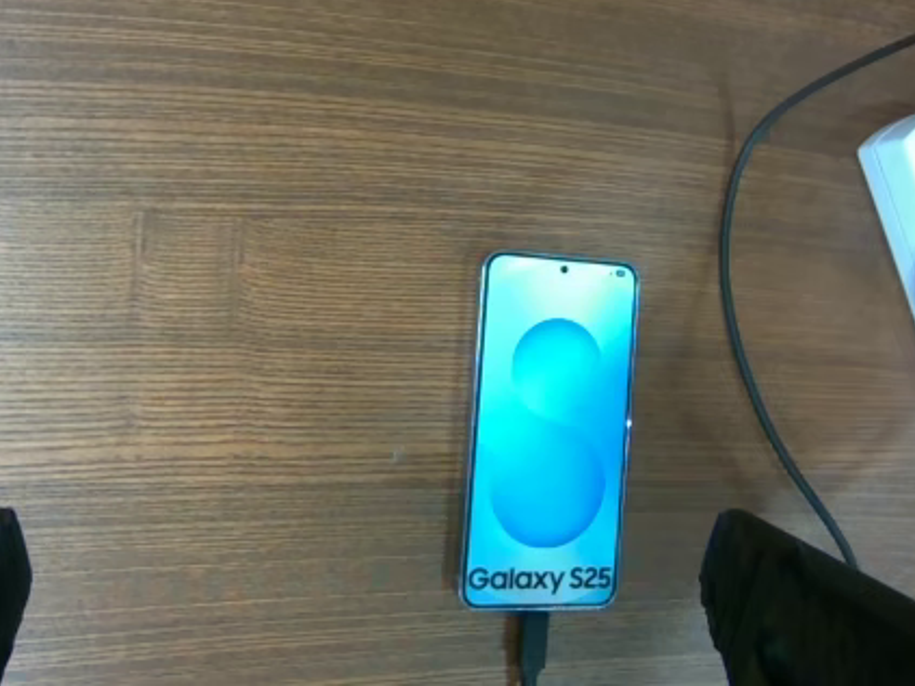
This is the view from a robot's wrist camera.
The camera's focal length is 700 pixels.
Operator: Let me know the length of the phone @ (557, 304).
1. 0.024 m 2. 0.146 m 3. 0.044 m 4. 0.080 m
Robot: 2
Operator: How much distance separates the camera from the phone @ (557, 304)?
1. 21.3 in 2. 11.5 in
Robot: 2
